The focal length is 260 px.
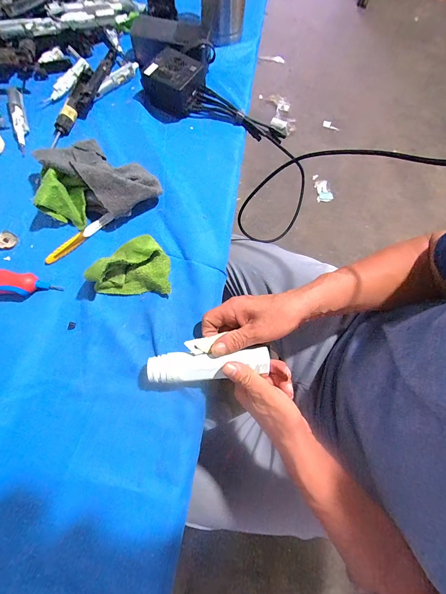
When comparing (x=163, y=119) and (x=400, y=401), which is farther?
(x=163, y=119)

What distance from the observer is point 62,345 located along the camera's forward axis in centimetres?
33.3

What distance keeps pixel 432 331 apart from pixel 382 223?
3.382ft

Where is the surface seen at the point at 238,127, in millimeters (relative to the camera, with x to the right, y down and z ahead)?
(26, -285, 442)

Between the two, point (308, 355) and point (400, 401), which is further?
point (308, 355)

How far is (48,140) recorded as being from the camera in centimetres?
42.9

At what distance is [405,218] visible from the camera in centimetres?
111.8

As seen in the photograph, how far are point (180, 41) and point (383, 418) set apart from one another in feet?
2.036

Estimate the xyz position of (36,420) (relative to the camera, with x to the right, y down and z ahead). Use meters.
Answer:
(-0.221, 0.147, 0.311)

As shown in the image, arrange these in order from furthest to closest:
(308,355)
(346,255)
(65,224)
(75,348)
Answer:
(346,255), (308,355), (65,224), (75,348)

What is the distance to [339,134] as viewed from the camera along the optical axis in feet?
4.199

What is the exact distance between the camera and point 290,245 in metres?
1.091

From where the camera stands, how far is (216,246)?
0.377m

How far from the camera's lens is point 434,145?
125.1cm

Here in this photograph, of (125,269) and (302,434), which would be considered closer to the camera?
(302,434)

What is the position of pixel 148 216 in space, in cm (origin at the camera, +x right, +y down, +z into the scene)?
(-11.1, -12.0, 39.1)

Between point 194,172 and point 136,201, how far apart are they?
0.112m

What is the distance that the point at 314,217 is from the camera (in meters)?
1.114

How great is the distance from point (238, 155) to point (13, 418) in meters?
0.473

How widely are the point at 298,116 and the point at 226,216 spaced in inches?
45.23

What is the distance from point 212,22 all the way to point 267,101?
3.035ft

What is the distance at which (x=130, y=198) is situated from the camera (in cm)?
35.8

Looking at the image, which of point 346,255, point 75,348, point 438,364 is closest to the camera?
point 438,364
